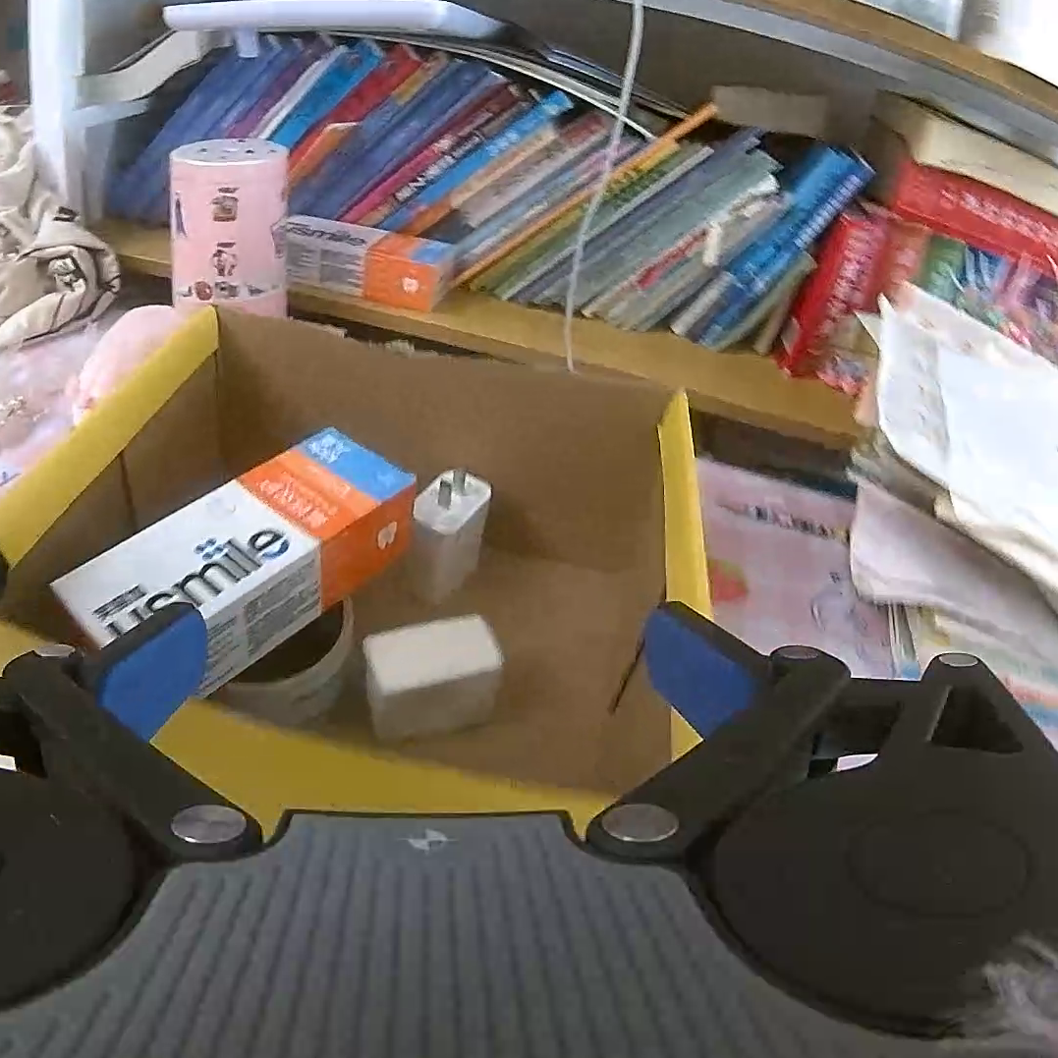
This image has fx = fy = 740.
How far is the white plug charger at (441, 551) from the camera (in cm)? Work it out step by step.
True size ≈ 6.9 cm
Edge pixels: (429, 603), (460, 470)
Apparent size = √((460 - 429)² + (603 - 470)²) = 137 px
Depth = focal length · true size / apparent size = 740 · 6.9 / 137 = 37.3 cm
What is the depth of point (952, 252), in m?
0.49
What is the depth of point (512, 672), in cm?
33.6
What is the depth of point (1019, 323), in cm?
42.1
